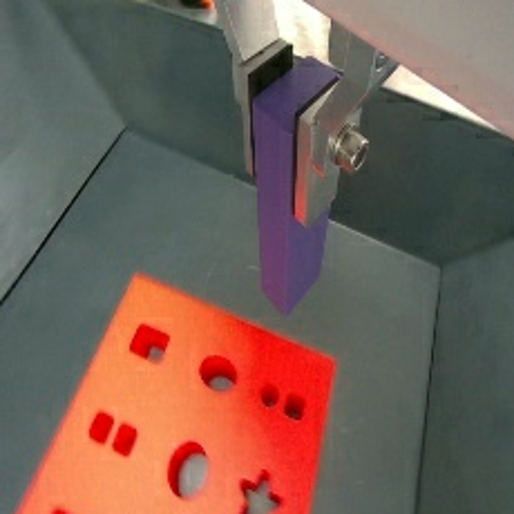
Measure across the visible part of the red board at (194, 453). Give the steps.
Physical span ≈ 22.8 cm
Opposite edges: (73, 400), (309, 503)
Span in pixels = √((309 - 73)² + (503 - 400)²) = 257 px
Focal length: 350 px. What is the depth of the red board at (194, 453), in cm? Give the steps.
Depth = focal length · physical span / span in pixels = 350 · 22.8 / 257 = 31.1 cm
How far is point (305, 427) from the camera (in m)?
0.32
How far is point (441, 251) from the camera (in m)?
0.45
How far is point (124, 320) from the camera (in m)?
0.36
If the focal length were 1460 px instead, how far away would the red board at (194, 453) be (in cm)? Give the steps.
Depth = focal length · physical span / span in pixels = 1460 · 22.8 / 257 = 129.5 cm
